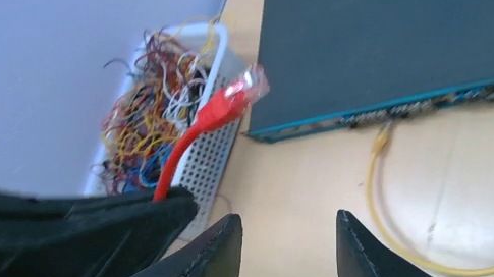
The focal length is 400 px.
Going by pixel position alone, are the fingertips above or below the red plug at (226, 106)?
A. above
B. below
B
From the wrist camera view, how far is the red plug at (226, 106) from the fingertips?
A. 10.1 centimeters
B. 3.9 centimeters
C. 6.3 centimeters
C
